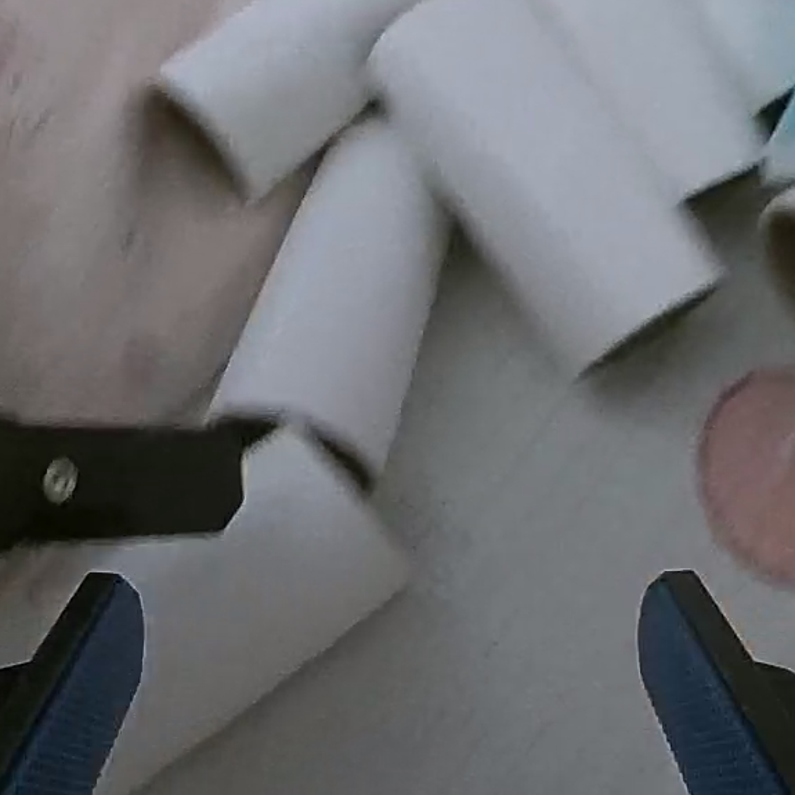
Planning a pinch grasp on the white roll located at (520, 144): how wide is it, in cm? 4.8 centimetres
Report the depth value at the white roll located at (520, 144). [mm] 202 millimetres
